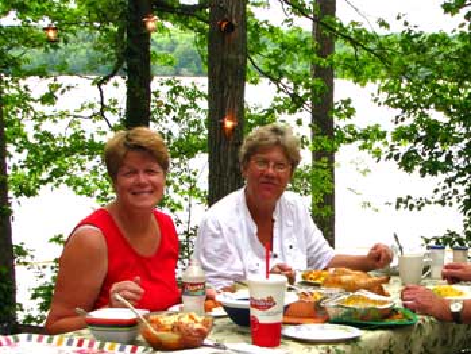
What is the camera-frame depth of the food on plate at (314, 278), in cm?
353.5
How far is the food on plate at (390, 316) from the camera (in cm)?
284.2
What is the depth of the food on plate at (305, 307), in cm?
283.6
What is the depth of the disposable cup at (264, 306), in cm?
242.0
